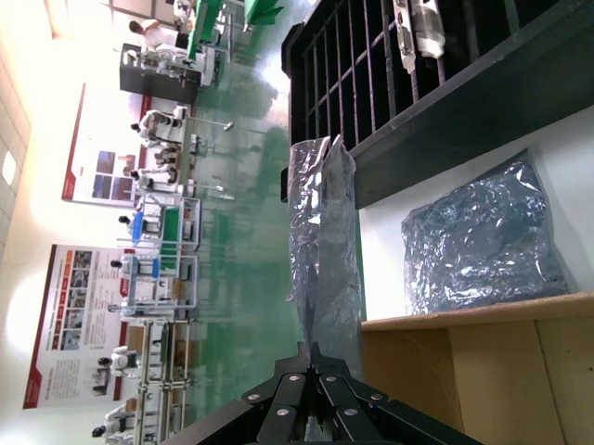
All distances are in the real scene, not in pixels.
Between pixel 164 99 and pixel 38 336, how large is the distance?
5163mm

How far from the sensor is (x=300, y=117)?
67.6 centimetres

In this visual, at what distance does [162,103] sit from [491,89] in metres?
8.56

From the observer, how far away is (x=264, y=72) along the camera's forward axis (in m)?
4.16

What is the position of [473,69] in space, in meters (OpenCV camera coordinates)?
(0.151, -0.127, 0.304)

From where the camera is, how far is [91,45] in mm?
7527

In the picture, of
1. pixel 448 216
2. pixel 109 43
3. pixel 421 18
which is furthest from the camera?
pixel 109 43

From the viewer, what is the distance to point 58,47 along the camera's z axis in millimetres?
7294

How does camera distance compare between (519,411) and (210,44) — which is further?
(210,44)

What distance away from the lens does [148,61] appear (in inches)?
258.98

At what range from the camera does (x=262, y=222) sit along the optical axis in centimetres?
373.4

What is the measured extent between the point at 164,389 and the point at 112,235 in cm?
310.6

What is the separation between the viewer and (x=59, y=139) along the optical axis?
7.05m

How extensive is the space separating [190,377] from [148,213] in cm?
289.2

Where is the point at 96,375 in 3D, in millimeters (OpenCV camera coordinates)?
(-3558, 2780, 6492)

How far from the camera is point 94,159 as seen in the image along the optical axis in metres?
7.23

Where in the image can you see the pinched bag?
(325, 241)

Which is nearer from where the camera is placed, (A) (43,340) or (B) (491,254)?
(B) (491,254)
